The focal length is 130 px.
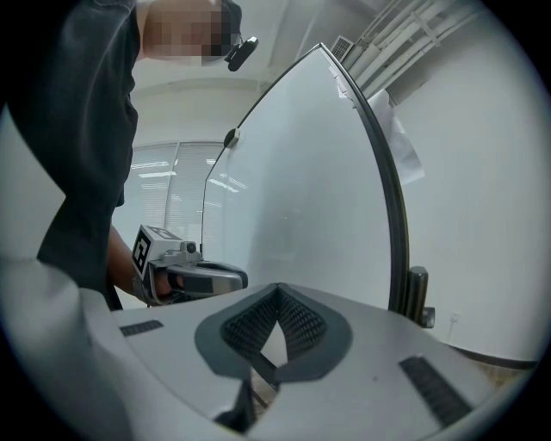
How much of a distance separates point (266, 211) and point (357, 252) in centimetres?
21.9

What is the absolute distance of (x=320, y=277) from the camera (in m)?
0.193

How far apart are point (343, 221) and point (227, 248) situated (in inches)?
18.41

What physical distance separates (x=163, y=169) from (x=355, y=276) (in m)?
1.997

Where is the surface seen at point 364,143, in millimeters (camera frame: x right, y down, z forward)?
(123, -108, 146)

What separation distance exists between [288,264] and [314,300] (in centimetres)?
18.2

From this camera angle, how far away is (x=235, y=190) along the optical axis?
0.482 meters

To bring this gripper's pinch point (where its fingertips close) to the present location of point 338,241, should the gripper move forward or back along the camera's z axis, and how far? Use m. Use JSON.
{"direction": "forward", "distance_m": 0.069}

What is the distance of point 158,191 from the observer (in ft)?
3.974

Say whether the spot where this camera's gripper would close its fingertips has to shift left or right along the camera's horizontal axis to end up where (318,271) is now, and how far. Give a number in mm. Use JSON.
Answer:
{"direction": "right", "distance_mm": 75}

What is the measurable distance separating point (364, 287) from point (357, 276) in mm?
17

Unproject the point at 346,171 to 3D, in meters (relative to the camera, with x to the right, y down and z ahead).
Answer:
(0.102, -0.071, 0.169)

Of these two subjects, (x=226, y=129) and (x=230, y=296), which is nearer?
(x=230, y=296)

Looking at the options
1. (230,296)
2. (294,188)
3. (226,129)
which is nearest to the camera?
(230,296)

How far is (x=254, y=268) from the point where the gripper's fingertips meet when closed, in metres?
0.260

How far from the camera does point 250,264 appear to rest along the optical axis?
362 millimetres

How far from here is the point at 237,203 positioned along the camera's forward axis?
46.0cm

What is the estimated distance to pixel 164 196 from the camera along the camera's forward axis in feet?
4.031

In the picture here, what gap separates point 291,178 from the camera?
0.841 feet

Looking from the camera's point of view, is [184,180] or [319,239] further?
[184,180]

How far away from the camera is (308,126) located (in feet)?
0.736

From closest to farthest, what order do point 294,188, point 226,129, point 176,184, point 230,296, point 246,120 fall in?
1. point 230,296
2. point 294,188
3. point 246,120
4. point 176,184
5. point 226,129

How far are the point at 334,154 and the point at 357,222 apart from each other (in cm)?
11.2

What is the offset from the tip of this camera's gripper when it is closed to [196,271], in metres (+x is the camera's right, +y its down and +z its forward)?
(-0.089, 0.008, 0.030)

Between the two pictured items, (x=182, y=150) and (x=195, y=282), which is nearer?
(x=195, y=282)

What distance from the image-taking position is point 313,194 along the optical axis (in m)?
0.213

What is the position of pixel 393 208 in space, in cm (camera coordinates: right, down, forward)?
(13.4, -1.5, 11.9)
